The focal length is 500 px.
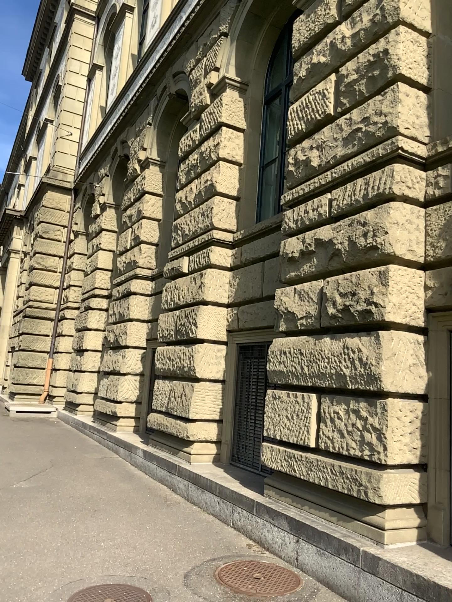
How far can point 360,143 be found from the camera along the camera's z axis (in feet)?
14.4

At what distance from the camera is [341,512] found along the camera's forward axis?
3838 millimetres

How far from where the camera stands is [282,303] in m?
4.85

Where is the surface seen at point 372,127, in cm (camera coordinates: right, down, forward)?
(126, -144, 430)

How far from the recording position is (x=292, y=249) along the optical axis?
4922 millimetres

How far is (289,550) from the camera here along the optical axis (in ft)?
13.6

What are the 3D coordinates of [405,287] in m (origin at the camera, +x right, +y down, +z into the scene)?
(1.38, -0.06, 3.84)

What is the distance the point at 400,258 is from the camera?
12.8 ft

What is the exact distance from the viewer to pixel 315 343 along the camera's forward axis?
4344mm

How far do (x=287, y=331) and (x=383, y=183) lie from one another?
5.27ft

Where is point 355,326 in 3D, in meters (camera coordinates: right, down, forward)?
(1.05, 0.26, 4.05)

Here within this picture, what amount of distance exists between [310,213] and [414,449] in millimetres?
2288

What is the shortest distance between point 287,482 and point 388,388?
4.61 feet

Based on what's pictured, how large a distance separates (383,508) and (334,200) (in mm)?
2568

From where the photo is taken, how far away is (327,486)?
4004mm

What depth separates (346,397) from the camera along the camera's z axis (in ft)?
13.0

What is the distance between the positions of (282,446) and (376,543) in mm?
1261
